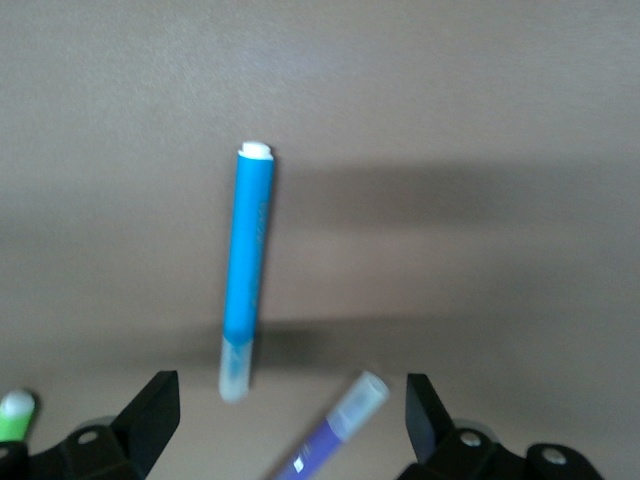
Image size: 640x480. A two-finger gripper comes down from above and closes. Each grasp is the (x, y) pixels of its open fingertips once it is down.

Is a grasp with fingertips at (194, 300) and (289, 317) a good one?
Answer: Yes

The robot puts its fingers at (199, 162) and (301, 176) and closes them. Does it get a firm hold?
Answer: No

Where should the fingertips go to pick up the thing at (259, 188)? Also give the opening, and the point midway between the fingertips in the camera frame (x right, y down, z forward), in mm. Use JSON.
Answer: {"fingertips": [[206, 277], [281, 289]], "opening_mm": 38, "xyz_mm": [-39, 21, 194]}

